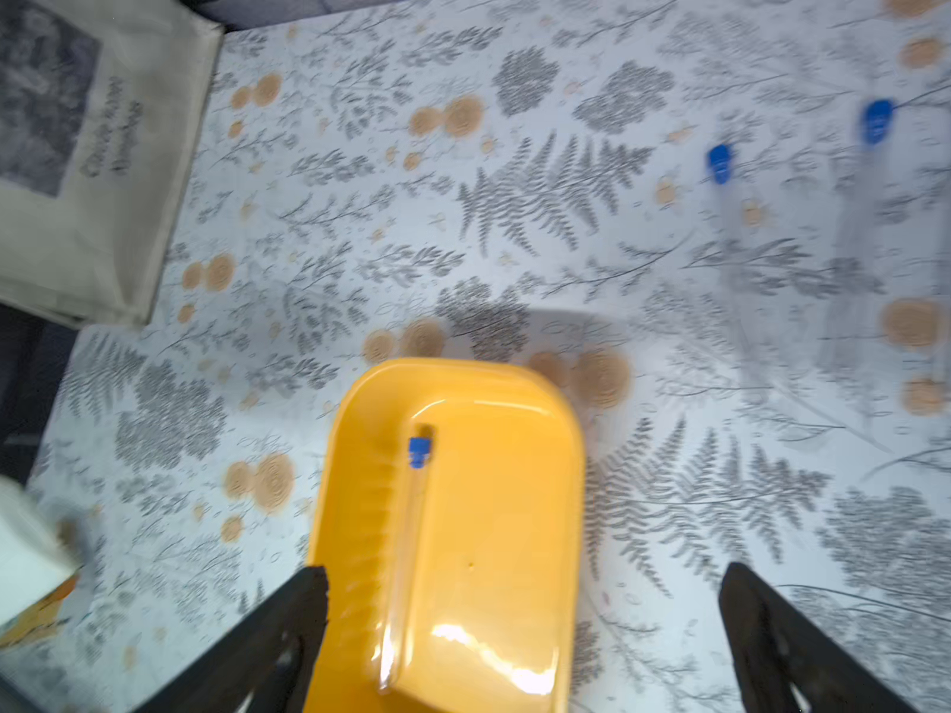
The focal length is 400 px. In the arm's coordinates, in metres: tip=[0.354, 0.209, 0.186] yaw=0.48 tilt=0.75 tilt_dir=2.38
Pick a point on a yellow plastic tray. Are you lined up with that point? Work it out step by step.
Yellow plastic tray: pixel (490, 602)
Where the gripper would land, going straight down: (583, 523)
Error right in the picture ≈ -0.072 m
Error up in the picture ≈ -0.057 m
Picture right, in the arm's axes = (cos(yaw), sin(yaw)) = (cos(0.48), sin(0.48)) = (0.887, 0.462)
Picture up, in the arm's axes = (-sin(yaw), cos(yaw)) = (-0.462, 0.887)
Move = error right × picture right + error up × picture up = -0.072 × (0.887, 0.462) + (-0.057) × (-0.462, 0.887) = (-0.038, -0.084) m
New position = tip + move = (0.354, 0.209) + (-0.038, -0.084) = (0.316, 0.125) m
Length of the move = √((-0.038)² + (-0.084)²) = 0.092 m
Lined up (within 0.02 m)? 0.092 ≥ 0.02, so no
